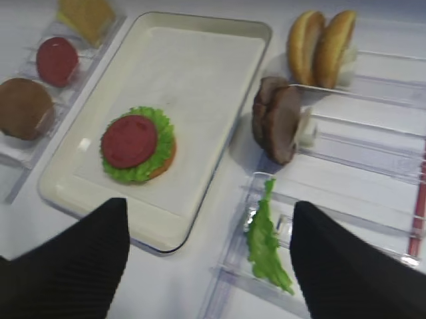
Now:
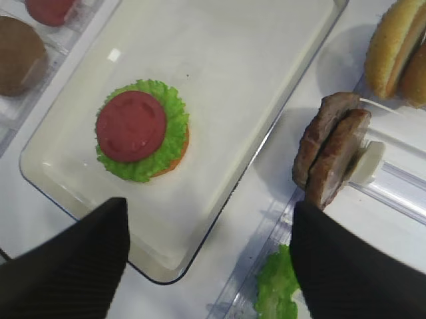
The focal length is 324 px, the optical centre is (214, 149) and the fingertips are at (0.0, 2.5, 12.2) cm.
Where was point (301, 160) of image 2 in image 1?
[255, 118]
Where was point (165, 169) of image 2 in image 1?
[160, 167]
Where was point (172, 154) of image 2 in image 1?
[164, 155]
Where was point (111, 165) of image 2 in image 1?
[115, 173]
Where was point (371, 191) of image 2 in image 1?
[318, 154]
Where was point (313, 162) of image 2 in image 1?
[263, 117]
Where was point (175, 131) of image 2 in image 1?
[164, 139]
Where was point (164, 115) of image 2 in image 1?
[155, 129]
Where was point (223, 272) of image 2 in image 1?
[218, 239]
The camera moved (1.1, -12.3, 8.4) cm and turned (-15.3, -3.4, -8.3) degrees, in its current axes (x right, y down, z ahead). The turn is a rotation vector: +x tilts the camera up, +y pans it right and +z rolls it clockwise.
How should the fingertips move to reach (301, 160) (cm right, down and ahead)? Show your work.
In image 1: (255, 118)
Lens distortion: small
Without the rotation = (255, 118) rotated by (15.3, 3.4, 8.3) degrees = (289, 34)
Disparity in y = 34 - 160 = -126 px
Pixels from centre = 34 - 149 = -115 px
Depth = (focal length · move down - pixels from centre · move ahead) / disparity = (324 · (-12.3) - (-115) · 8.4) / (-126) = (-3985.2 - (-966)) / (-126) = -3019.2 / (-126) = 24.0 cm
Right of the camera = (x - centre x) · depth / focal length = (301 - 214) · 24.0 / 324 = 6.4 cm
Down from the camera = (y - centre y) · depth / focal length = (160 - 149) · 24.0 / 324 = 0.8 cm
From the fingertips = (right, down, depth) - fingertips = (6.4, 0.8, 24.0) - (0.0, 2.5, 12.2) = (6.4, -1.7, 11.8) cm
Would the fingertips close on that exact spot? no
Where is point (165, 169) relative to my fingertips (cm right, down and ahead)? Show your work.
In image 1: (160, 167)
Lens distortion: small
Without the rotation = (160, 167) rotated by (15.3, 3.4, 8.3) degrees = (183, 73)
Disparity in y = 73 - 169 = -96 px
Pixels from centre = 73 - 149 = -76 px
Depth = (focal length · move down - pixels from centre · move ahead) / disparity = (324 · (-12.3) - (-76) · 8.4) / (-96) = (-3985.2 - (-638.4)) / (-96) = -3346.8 / (-96) = 34.9 cm
Right of the camera = (x - centre x) · depth / focal length = (165 - 214) · 34.9 / 324 = -5.3 cm
Down from the camera = (y - centre y) · depth / focal length = (169 - 149) · 34.9 / 324 = 2.2 cm
From the fingertips = (right, down, depth) - fingertips = (-5.3, 2.2, 34.9) - (0.0, 2.5, 12.2) = (-5.3, -0.3, 22.7) cm
Would the fingertips close on that exact spot? no
